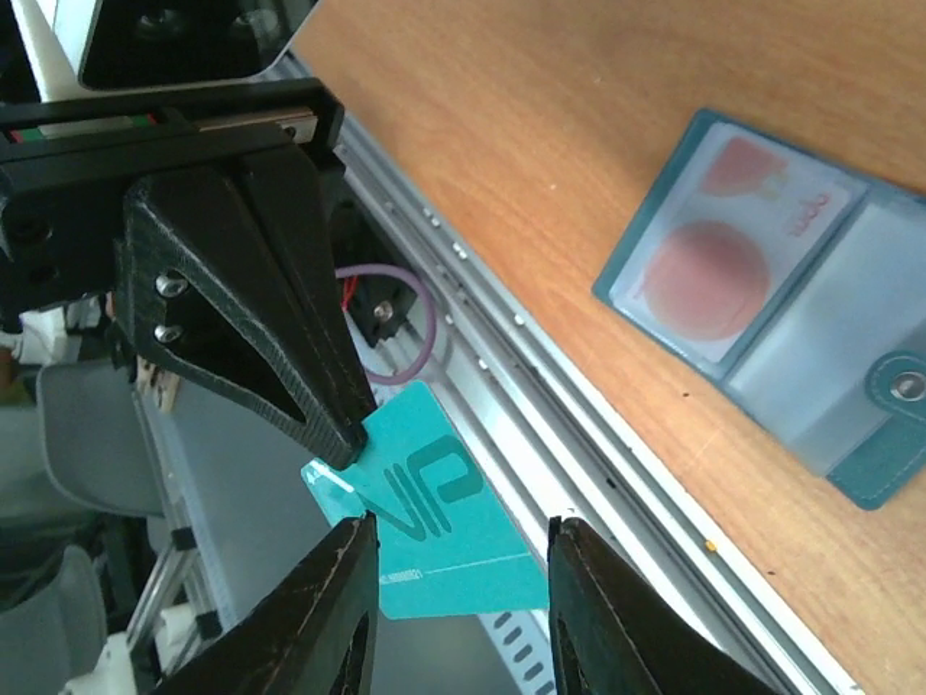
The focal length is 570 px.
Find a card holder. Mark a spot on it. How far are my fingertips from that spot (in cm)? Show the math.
Where the fingertips would meet: at (462, 545), depth ≈ 9.5 cm
Card holder: at (767, 261), depth ≈ 23.6 cm
Forward = object depth - fingertip depth = 23.6 - 9.5 = 14.1 cm
Right of the fingertips ≈ 12.9 cm
Down from the fingertips ≈ -6.8 cm
Total distance = √(forward² + right² + down²) = √(14.1² + 12.9² + (-6.8)²) = 20.3 cm
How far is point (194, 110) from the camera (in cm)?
14.7
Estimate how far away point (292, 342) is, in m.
0.14
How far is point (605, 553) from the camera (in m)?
0.08
